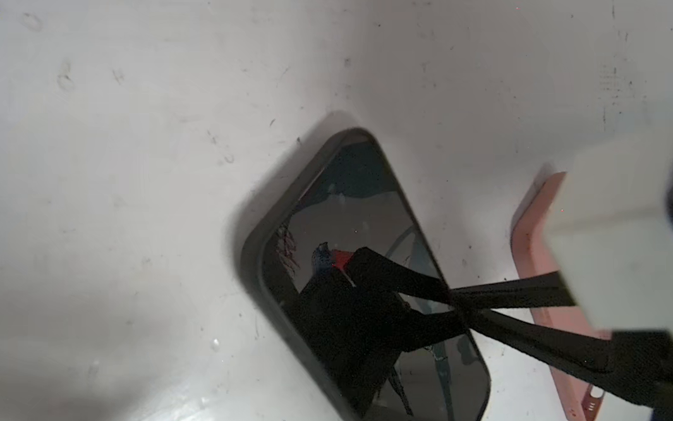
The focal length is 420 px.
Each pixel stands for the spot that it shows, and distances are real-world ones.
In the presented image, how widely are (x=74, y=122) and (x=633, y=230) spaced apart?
119mm

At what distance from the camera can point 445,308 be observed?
0.20 metres

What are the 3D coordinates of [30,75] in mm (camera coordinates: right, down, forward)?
(-73, -31, 92)

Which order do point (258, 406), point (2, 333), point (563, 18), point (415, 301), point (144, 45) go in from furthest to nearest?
point (563, 18) > point (415, 301) > point (258, 406) > point (144, 45) > point (2, 333)

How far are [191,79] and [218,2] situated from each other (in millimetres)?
26

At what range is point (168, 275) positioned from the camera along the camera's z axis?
0.377 ft

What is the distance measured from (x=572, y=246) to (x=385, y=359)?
0.09m

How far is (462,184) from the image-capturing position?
23.5 centimetres

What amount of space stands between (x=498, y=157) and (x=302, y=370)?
0.17m

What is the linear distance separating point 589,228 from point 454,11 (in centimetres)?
17.1

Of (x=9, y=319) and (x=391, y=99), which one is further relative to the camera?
(x=391, y=99)

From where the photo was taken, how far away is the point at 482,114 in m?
0.25

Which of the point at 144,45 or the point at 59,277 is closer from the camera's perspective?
the point at 59,277

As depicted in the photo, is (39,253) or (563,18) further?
(563,18)

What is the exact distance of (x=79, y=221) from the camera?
97mm

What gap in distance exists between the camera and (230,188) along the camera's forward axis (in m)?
0.13

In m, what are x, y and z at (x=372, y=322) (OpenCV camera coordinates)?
(0.012, 0.040, 0.168)

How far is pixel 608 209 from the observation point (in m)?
0.09

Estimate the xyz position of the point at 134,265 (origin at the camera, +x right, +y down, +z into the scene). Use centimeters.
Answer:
(-5.5, 1.4, 10.8)

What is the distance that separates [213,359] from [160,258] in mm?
35

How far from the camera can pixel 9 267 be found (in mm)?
85

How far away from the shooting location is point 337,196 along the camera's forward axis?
0.16 meters

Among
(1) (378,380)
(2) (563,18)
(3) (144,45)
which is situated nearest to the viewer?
(3) (144,45)
